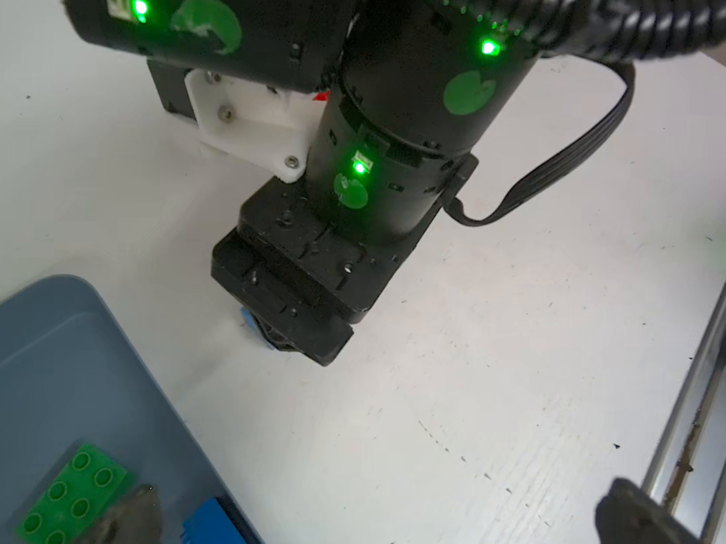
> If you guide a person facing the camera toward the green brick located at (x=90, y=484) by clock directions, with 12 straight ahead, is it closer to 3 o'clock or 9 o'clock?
3 o'clock
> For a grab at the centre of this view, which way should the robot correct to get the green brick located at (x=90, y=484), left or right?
left
